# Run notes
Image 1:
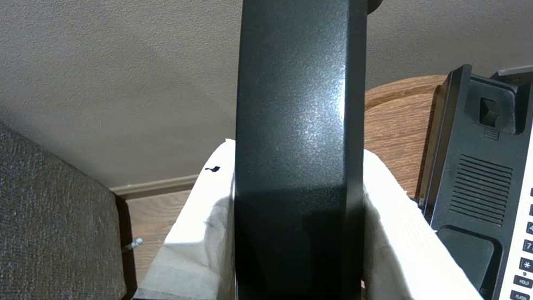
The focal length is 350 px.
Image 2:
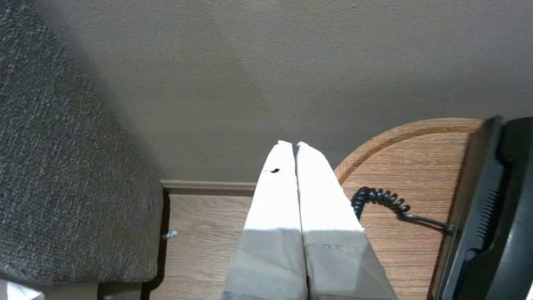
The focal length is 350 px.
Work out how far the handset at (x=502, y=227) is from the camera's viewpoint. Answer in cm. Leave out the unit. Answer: 31.6
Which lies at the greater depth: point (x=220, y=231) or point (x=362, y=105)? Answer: point (x=220, y=231)
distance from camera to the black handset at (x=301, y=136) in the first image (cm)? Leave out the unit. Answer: 9.0
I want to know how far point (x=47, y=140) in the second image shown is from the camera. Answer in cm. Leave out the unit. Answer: 38.3
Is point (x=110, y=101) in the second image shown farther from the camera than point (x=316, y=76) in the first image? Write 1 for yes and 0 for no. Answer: 1
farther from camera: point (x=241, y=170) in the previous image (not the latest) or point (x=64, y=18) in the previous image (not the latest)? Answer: point (x=64, y=18) in the previous image (not the latest)
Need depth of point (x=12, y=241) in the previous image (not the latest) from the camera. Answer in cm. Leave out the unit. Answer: 40.6
